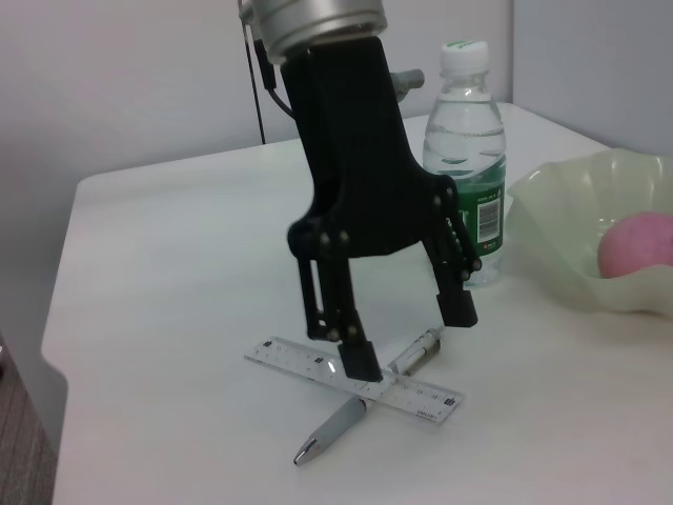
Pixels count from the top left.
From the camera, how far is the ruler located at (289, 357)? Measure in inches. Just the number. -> 17.1
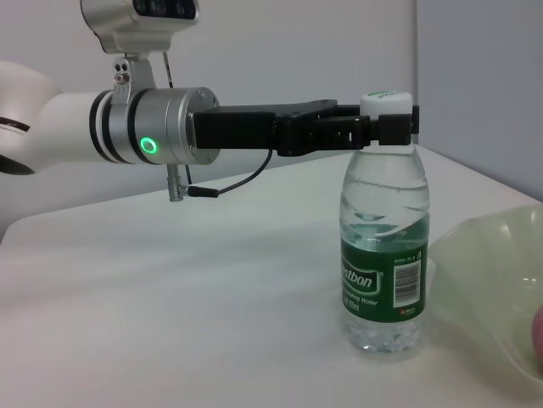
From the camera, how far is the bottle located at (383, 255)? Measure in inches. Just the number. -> 12.8
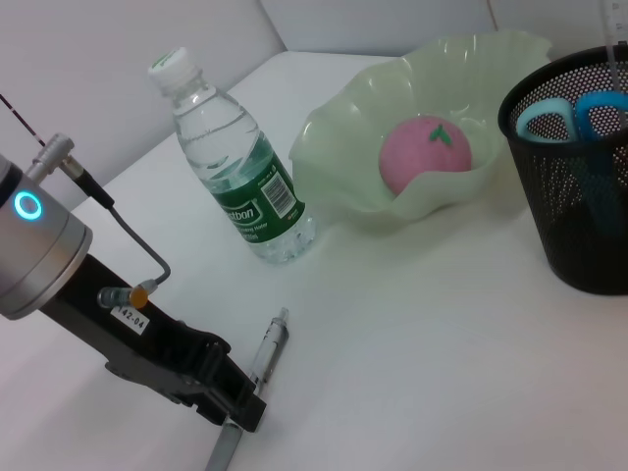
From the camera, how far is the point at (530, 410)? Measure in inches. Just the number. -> 11.5
